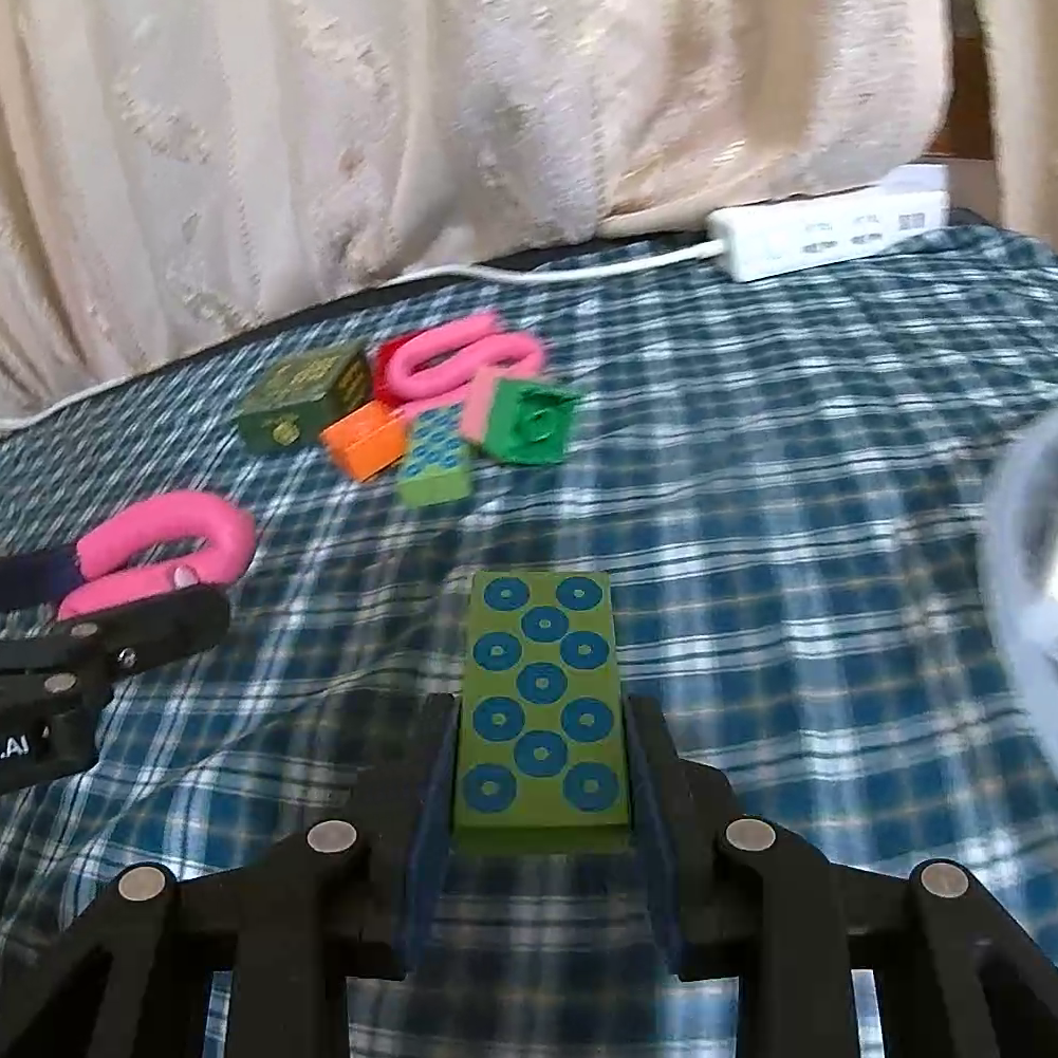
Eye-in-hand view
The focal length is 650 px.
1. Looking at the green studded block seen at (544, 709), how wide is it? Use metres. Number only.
0.030
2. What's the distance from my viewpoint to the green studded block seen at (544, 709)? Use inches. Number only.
4.6
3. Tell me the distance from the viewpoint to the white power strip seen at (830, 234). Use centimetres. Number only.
37.1
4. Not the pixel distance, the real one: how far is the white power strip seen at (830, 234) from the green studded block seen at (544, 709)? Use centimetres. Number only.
39.5
